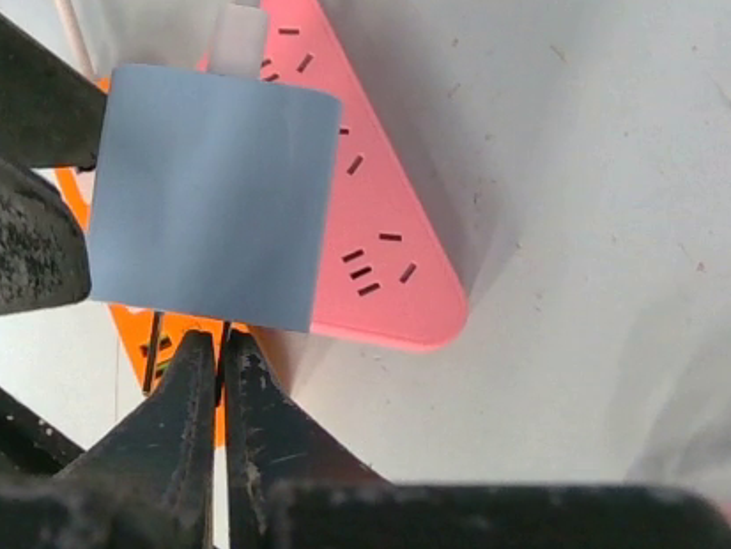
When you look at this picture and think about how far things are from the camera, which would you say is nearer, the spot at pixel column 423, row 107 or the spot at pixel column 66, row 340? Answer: the spot at pixel column 423, row 107
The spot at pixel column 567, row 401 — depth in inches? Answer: 11.2 inches
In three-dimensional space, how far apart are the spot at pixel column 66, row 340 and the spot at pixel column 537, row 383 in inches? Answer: 8.7 inches
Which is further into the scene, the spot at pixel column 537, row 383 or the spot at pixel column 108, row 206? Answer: the spot at pixel column 537, row 383
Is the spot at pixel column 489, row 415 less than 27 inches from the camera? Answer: yes
